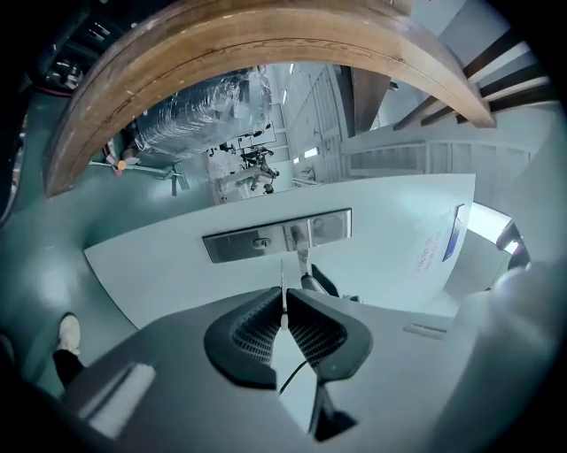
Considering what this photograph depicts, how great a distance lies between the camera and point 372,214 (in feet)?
0.924

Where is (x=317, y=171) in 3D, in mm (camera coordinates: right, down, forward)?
(1027, -1597, 3754)

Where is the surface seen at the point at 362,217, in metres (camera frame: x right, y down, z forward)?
(0.184, -0.017, 0.281)

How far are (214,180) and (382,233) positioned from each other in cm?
293.8

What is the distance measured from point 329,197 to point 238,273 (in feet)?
0.882

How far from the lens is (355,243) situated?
0.993ft

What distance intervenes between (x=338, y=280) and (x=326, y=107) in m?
3.133

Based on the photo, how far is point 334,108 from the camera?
1.867 m

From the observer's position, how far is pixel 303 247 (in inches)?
8.97

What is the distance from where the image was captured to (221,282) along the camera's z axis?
30.9 centimetres

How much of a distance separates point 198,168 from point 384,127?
252.6 centimetres

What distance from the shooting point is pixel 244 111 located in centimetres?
57.1

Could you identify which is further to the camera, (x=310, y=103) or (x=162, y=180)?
(x=310, y=103)

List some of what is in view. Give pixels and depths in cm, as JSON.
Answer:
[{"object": "steel lock plate", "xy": [275, 237], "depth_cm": 27.1}]

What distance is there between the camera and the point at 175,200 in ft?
3.854

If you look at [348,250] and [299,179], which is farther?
[299,179]

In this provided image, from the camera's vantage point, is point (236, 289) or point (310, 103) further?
point (310, 103)

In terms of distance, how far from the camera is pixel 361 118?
928mm
